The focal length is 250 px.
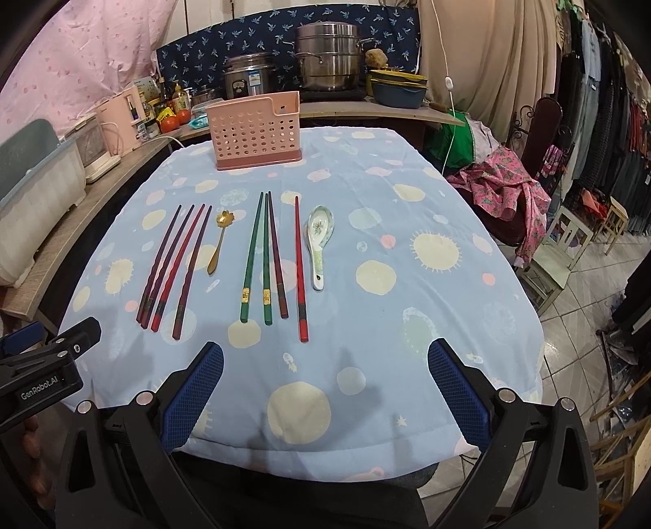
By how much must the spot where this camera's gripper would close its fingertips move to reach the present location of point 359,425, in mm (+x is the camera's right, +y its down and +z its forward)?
(25, 85, 46)

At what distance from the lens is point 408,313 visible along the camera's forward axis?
244 millimetres

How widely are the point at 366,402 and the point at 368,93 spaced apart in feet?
4.043

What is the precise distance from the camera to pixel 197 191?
0.414m

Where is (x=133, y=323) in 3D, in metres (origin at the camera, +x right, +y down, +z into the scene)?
(-0.232, 0.060, 0.232)

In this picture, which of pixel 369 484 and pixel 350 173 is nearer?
pixel 369 484

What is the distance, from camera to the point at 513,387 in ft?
0.603

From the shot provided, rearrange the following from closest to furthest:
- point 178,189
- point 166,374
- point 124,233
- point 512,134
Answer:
point 166,374 < point 124,233 < point 178,189 < point 512,134

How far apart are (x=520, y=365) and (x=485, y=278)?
0.389 ft

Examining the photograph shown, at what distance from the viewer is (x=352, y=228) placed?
12.91 inches

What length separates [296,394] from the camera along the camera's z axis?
19.2 cm

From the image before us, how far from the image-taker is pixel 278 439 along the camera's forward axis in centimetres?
16.7

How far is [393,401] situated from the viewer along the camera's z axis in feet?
0.615

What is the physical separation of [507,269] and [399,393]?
0.767ft

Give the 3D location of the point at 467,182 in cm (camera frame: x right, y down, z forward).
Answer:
(61.1, -39.5, 92.8)

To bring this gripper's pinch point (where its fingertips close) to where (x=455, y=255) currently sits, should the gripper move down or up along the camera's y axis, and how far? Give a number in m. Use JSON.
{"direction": "up", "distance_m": 0.060}

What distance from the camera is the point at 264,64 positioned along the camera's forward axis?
796 millimetres

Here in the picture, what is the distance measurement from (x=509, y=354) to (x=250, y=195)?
0.428 m

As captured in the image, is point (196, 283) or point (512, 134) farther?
point (512, 134)

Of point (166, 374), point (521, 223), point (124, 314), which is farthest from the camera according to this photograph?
point (521, 223)

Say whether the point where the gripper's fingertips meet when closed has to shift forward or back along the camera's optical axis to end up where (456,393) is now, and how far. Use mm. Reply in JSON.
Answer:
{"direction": "back", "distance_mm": 49}

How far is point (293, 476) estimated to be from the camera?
15.1cm

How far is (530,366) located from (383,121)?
931 mm

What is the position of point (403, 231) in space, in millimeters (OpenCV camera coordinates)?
(101, -56, 323)

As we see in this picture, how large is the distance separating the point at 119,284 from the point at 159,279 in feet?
0.266

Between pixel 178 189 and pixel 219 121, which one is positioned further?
pixel 178 189

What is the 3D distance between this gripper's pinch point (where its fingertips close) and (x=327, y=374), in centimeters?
9.0
